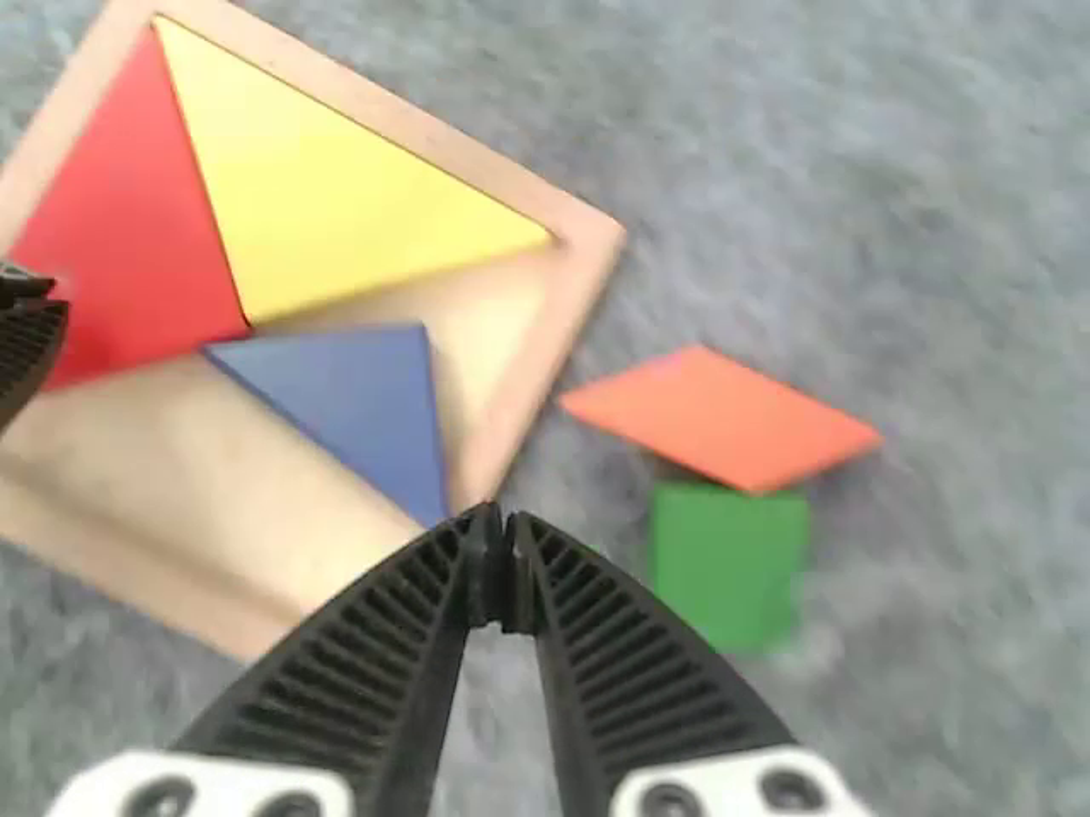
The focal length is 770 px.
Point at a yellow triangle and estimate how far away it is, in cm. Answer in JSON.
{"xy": [326, 205], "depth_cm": 16.7}
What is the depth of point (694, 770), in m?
0.07
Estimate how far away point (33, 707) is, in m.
0.16
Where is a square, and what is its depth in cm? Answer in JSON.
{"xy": [731, 559], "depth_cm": 17.3}
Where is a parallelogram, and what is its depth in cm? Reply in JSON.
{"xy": [724, 417], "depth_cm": 17.4}
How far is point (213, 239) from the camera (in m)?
0.16
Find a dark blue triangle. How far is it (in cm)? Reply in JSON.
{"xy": [360, 400], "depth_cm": 16.3}
